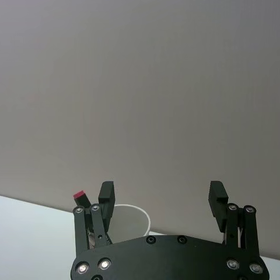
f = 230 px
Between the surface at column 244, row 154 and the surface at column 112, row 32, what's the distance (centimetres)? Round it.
They're about 26 centimetres apart.
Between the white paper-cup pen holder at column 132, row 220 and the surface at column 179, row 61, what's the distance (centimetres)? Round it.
They're about 23 centimetres apart.
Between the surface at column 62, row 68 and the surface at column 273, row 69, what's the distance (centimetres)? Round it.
They're about 32 centimetres apart.
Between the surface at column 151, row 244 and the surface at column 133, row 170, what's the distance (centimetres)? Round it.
They're about 28 centimetres apart.
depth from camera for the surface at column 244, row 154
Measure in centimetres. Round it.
Close to 31 centimetres.
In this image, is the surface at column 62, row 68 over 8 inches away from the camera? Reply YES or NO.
YES
